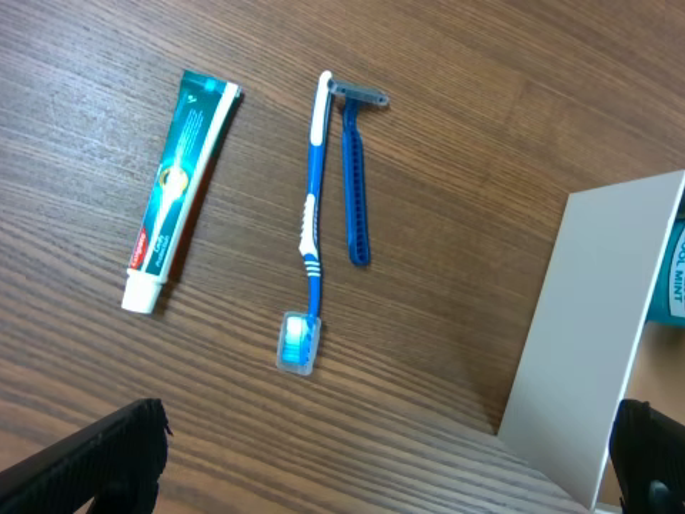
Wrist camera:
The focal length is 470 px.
What is the forward (approach-axis) distance from the jaw tips to the toothbrush @ column 300, row 330?
A. 69 cm B. 34 cm C. 16 cm D. 142 cm
Answer: C
Is the toothbrush @ column 300, row 330 positioned to the left or right of the gripper in this frame?
A. right B. left
Answer: B
